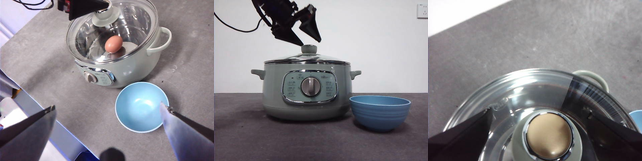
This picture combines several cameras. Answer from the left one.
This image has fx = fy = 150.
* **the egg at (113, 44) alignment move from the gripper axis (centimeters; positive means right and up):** [1.2, 1.4]
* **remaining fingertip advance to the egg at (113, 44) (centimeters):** 31.3
